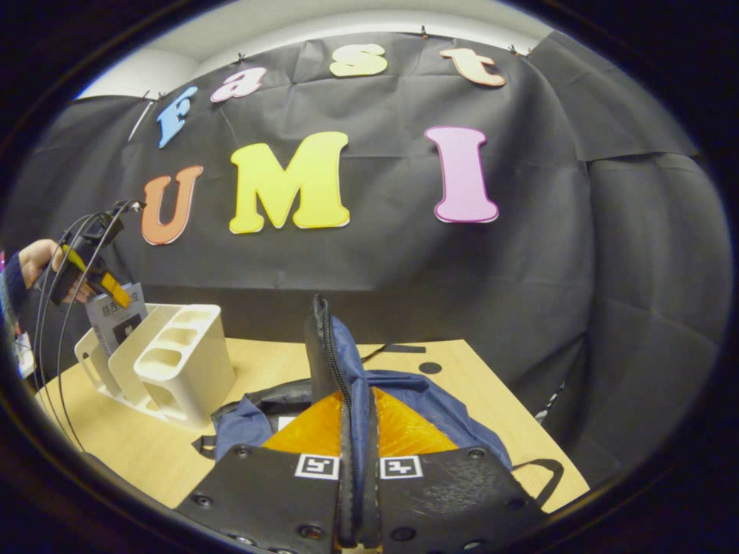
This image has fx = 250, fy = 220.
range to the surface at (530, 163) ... 0.533 meters.
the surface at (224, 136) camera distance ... 0.610 meters.
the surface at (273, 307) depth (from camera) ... 0.652 meters.
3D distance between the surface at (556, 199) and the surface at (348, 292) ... 0.656 meters.
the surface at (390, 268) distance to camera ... 0.616 meters.
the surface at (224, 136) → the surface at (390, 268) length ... 0.735 meters.
